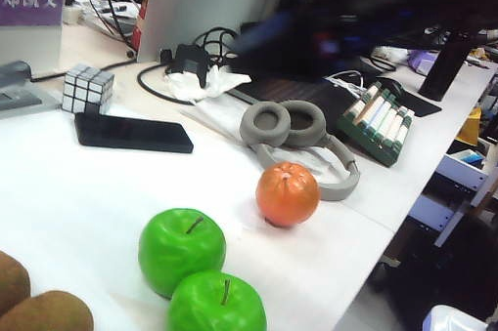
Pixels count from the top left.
Measured across, the gridded cube at column 88, row 85 comes to 6.9 centimeters.
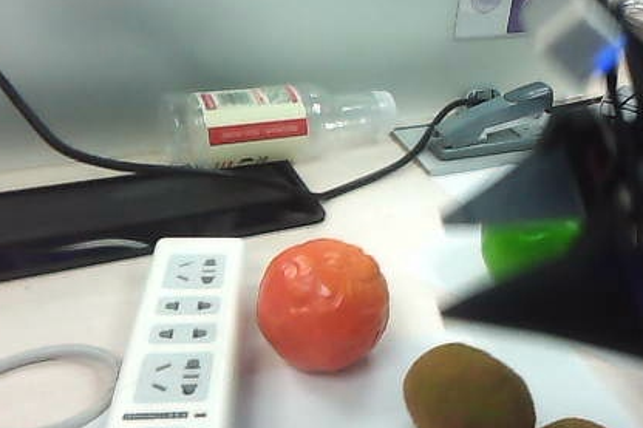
Measured across, the stapler at column 507, row 124 comes to 5.0 centimeters.
